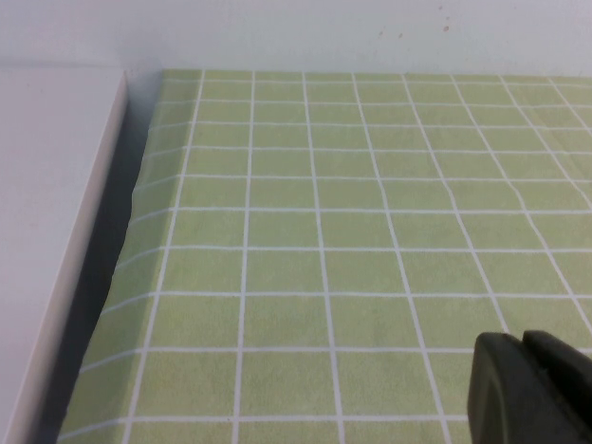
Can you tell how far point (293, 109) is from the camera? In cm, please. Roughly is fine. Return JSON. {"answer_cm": 51}
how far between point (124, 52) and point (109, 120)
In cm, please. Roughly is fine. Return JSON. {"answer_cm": 10}
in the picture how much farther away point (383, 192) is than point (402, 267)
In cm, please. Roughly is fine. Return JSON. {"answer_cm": 6}
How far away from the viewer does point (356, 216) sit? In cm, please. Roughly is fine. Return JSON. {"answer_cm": 39}
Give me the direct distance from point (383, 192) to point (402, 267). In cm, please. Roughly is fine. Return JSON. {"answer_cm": 8}
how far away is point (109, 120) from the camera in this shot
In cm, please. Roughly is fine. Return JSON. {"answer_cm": 49}
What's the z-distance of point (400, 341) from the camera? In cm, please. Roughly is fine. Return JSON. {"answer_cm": 31}
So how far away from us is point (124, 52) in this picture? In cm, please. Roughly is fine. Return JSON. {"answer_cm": 55}
